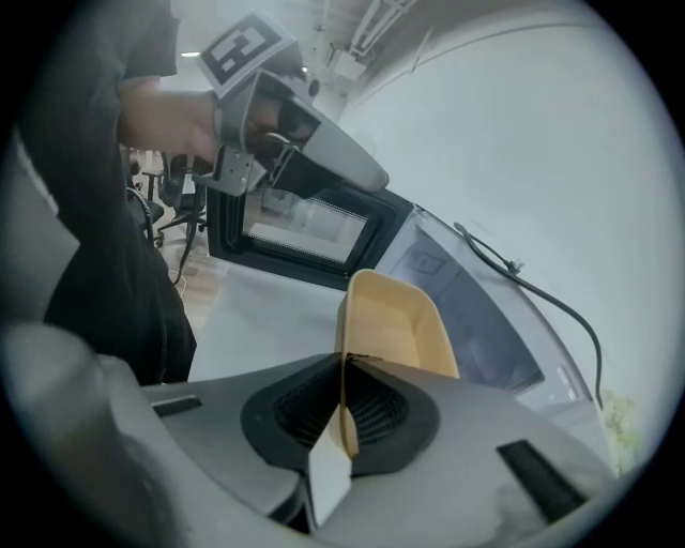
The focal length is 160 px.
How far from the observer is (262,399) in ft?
0.157

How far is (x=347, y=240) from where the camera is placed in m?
0.299

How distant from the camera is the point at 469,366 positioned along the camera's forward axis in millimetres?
327

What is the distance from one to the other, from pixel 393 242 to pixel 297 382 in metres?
0.284

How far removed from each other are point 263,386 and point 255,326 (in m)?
0.233

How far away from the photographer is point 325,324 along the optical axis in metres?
0.306

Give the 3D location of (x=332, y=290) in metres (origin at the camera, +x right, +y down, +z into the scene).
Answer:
(-0.023, 0.043, 0.360)

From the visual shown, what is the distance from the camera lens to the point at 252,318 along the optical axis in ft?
0.846

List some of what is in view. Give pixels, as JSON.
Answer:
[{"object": "empty container", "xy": [393, 328]}]

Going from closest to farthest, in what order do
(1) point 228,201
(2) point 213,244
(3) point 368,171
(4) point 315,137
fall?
(4) point 315,137 < (3) point 368,171 < (1) point 228,201 < (2) point 213,244

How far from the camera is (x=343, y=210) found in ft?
0.850

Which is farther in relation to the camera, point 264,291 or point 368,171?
point 264,291

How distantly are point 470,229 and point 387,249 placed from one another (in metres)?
0.364

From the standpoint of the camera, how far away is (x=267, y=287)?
0.306 meters

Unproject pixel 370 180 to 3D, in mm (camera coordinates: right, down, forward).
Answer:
(24, -77, 125)

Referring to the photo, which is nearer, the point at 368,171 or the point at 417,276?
the point at 368,171

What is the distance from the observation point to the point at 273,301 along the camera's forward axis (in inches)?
11.58

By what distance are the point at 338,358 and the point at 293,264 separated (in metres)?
0.243
